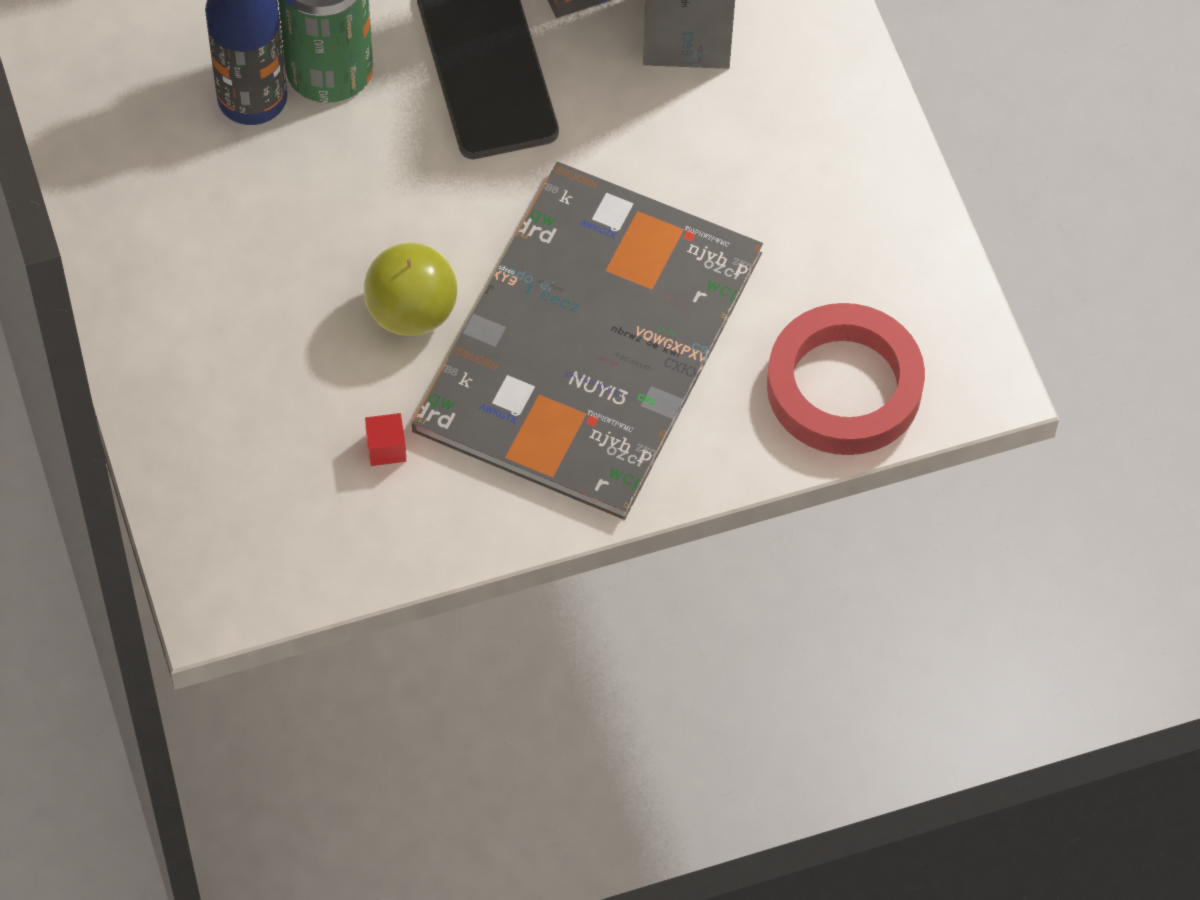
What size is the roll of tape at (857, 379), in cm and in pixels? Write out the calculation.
Physical span ≈ 11.2 cm
Edges: (767, 379), (924, 379)
Span in pixels = 924 − 767 = 157 px
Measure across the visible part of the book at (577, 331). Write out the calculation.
Physical span ≈ 16.9 cm
Edges: (488, 286), (691, 390)
Span in pixels = √((691 − 488)² + (390 − 286)²) = 228 px
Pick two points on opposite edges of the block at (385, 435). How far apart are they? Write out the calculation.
Physical span ≈ 3.5 cm
Edges: (382, 415), (389, 463)
Span in pixels = √((389 − 382)² + (463 − 415)²) = 49 px
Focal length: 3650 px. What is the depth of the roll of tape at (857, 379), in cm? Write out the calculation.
Distance from the camera = focal length × physical span / span in pixels = 3650 × 11.2 / 157 = 260.4 cm
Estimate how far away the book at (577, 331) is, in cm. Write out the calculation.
Distance from the camera = focal length × physical span / span in pixels = 3650 × 16.9 / 228 = 270.5 cm
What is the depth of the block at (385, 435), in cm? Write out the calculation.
Distance from the camera = focal length × physical span / span in pixels = 3650 × 3.5 / 49 = 260.7 cm
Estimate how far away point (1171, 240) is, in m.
3.408
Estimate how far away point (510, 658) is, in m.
3.193
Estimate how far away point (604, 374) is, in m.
2.609
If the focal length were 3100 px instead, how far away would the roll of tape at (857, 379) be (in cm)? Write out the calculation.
Distance from the camera = focal length × physical span / span in pixels = 3100 × 11.2 / 157 = 221.1 cm
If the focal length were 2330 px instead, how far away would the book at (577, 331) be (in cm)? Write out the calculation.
Distance from the camera = focal length × physical span / span in pixels = 2330 × 16.9 / 228 = 172.7 cm
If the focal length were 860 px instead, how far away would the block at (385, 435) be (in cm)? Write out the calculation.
Distance from the camera = focal length × physical span / span in pixels = 860 × 3.5 / 49 = 61.4 cm
